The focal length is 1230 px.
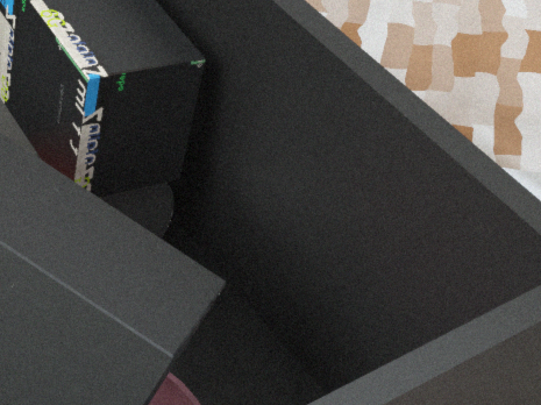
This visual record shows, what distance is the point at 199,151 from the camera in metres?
0.705

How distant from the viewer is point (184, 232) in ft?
2.516

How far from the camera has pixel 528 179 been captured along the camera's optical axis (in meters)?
0.798

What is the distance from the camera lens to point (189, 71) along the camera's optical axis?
613mm

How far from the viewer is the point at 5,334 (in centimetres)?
47.2

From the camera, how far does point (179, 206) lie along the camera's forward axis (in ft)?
2.498

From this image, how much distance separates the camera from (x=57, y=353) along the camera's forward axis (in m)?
0.469

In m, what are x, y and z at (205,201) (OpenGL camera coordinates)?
(-0.038, 0.000, -0.725)

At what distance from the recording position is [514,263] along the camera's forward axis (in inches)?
19.11

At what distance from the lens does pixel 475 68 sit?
908 millimetres
